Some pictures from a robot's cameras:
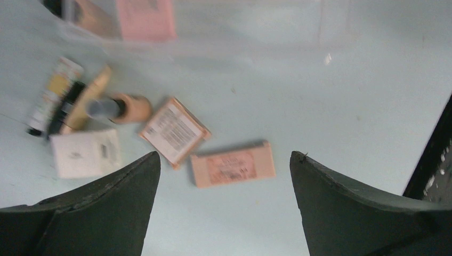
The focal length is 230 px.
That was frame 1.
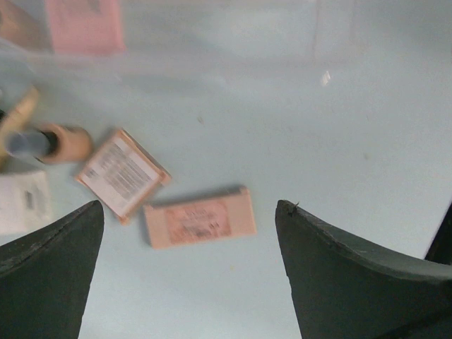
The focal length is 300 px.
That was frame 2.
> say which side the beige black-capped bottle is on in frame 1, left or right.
left
